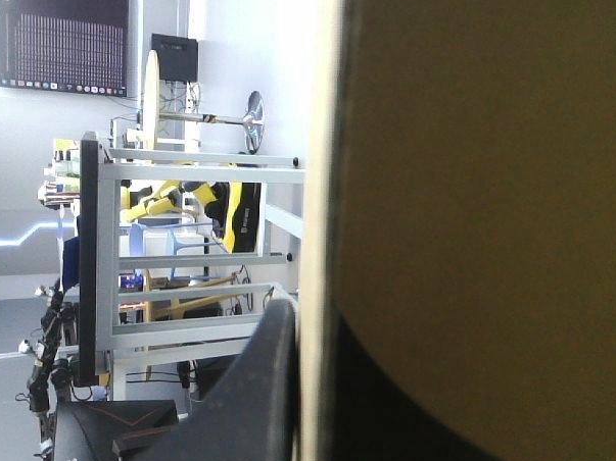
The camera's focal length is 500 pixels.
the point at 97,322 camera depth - 183.9 centimetres
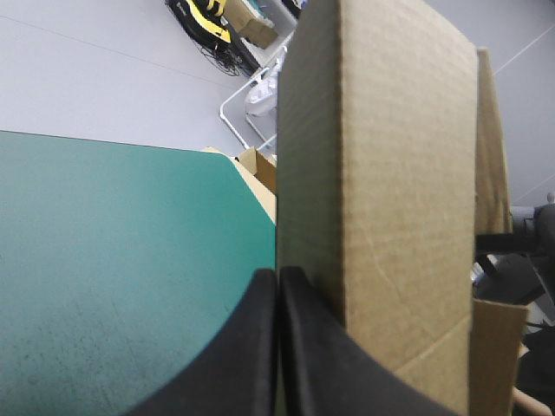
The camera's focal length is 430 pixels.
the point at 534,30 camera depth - 251.3 centimetres
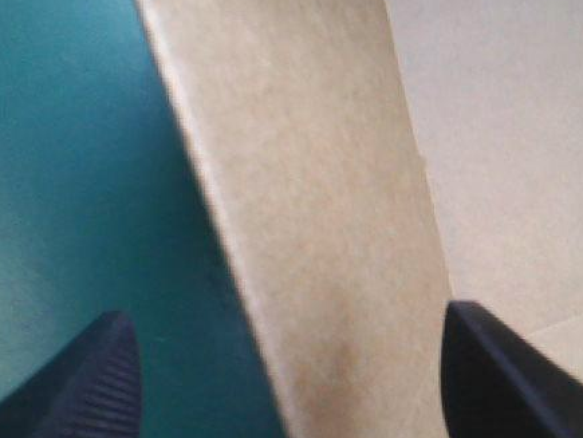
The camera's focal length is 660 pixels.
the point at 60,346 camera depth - 22.6 centimetres
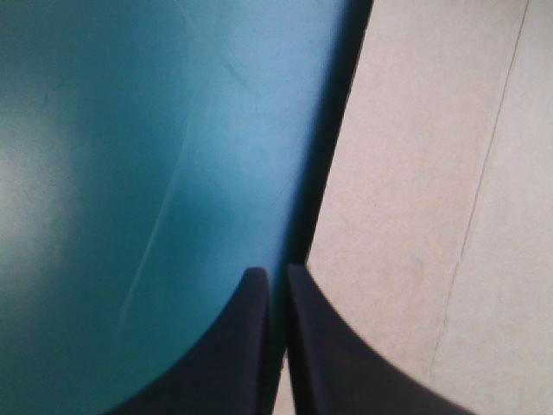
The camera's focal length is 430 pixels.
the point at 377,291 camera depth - 24.6 centimetres
